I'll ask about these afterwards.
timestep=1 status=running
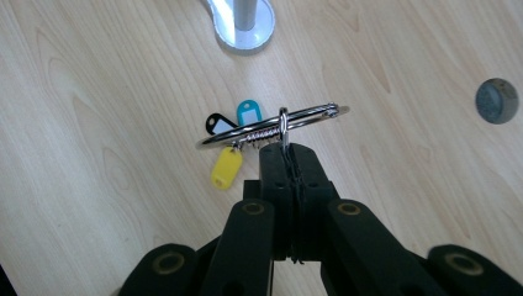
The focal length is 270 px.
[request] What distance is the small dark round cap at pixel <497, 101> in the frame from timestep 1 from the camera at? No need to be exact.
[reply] 29 centimetres
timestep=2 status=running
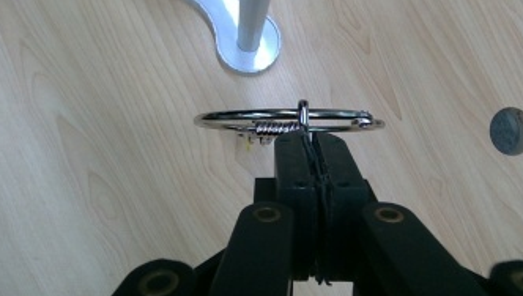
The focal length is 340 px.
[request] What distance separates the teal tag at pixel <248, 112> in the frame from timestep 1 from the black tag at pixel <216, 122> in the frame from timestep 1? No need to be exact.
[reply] 3 centimetres
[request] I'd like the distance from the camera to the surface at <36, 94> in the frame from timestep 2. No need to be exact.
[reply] 30 centimetres
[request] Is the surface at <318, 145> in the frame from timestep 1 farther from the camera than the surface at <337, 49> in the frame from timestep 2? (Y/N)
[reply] N
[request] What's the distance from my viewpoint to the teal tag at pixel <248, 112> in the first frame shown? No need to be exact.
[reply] 25 centimetres
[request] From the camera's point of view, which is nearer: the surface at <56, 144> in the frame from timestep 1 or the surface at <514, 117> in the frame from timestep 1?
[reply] The surface at <56, 144> in the frame from timestep 1
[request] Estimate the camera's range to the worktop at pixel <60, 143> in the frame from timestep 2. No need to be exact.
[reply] 30 centimetres
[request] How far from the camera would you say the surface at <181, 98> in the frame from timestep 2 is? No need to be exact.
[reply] 31 centimetres
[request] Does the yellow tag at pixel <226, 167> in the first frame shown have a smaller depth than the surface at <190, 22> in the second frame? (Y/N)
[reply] Y
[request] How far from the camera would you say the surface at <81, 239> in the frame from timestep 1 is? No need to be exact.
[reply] 25 centimetres
